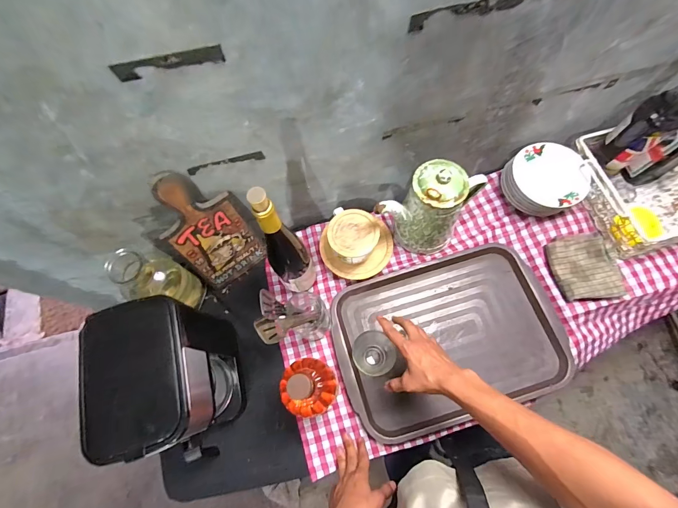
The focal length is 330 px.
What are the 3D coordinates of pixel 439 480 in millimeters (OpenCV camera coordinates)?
(131, 294, 434)

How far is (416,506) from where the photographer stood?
41.7 cm

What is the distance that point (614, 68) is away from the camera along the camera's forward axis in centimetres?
56.3

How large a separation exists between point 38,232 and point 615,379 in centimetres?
177.4

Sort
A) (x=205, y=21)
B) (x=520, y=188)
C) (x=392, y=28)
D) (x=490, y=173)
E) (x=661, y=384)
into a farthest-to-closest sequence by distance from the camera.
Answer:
(x=661, y=384), (x=490, y=173), (x=520, y=188), (x=392, y=28), (x=205, y=21)

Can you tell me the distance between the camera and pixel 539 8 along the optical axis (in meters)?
0.424

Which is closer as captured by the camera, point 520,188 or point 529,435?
point 529,435

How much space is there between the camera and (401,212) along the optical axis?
2.034 feet

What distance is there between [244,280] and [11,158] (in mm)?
416

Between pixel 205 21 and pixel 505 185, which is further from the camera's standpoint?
pixel 505 185

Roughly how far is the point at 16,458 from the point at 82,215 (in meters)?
1.289

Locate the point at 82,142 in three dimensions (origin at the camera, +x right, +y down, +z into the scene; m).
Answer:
(-0.333, -0.145, 0.435)

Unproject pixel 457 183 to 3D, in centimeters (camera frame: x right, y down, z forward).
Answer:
(20.2, -12.0, 57.2)

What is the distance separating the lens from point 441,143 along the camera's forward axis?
64.9cm

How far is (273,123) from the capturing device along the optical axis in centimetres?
49.1

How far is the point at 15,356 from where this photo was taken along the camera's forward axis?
1.327m

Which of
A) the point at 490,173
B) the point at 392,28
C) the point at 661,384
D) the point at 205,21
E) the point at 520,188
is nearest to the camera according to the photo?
the point at 205,21

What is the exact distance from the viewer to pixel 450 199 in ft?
1.867

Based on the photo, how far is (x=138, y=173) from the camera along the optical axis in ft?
1.640

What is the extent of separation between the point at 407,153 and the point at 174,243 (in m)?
0.462

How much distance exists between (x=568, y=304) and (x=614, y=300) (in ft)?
0.299

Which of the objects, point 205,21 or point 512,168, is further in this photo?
point 512,168

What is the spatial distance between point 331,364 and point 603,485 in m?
0.446
